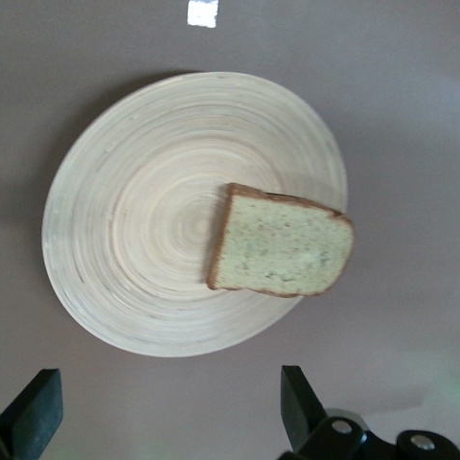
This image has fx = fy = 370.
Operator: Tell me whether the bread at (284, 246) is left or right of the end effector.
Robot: right
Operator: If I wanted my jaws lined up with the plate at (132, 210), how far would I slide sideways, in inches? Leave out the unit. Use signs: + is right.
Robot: -2.0
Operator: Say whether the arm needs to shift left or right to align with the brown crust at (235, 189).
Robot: right
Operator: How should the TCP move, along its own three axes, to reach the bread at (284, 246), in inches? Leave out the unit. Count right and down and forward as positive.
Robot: 4.0, -1.2, 8.9
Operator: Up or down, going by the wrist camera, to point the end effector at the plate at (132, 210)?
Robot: up
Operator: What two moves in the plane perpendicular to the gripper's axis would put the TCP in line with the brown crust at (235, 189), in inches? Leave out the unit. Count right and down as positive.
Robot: 1.9, -3.5
